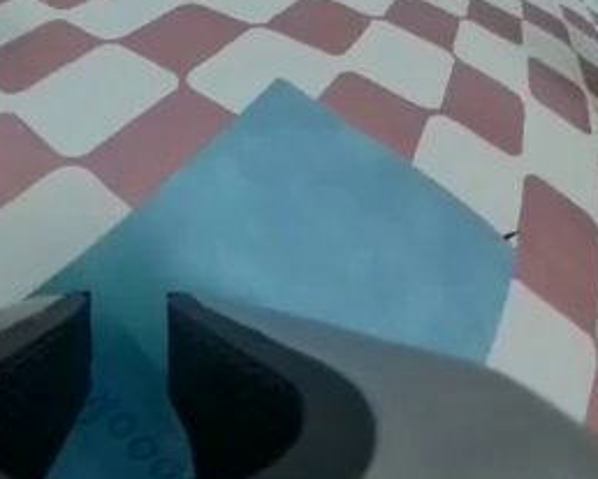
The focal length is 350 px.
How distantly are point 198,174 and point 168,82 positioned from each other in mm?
73

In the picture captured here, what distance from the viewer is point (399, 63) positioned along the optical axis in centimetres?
25.6

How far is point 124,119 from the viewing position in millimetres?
167

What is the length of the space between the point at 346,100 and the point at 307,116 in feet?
0.110

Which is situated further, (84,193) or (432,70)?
(432,70)

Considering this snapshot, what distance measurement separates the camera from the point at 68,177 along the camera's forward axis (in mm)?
143

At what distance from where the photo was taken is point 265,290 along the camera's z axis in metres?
0.159

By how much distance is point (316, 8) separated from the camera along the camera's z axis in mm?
269

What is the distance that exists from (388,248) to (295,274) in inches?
1.86

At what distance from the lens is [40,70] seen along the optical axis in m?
0.163

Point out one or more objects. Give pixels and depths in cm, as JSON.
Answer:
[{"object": "blue cover", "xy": [309, 216], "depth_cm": 17.4}]

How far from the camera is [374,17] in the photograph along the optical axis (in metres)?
0.284

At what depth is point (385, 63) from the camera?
25.1cm

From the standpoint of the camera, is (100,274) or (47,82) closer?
(100,274)

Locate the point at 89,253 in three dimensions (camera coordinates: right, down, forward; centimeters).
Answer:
(-8.5, 1.1, 13.3)

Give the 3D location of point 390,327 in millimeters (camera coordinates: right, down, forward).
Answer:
(39, 37, 166)

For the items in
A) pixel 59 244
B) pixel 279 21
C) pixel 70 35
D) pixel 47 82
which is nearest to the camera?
pixel 59 244

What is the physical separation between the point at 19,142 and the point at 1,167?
0.063 feet
